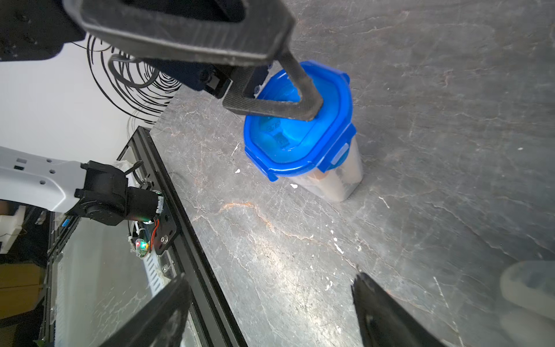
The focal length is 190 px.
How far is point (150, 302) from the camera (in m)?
0.075
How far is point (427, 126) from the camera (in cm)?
22.5
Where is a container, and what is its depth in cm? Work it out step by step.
Location: (309, 152)
Edges: (244, 142), (354, 127)
Size in the image = sqrt((354 - 244)^2 + (142 - 127)^2) = 111 px
Actual size ≈ 8.0 cm
Distance = focal length * actual size / size in the image = 190 * 8.0 / 111 = 13.7 cm
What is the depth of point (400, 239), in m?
0.208
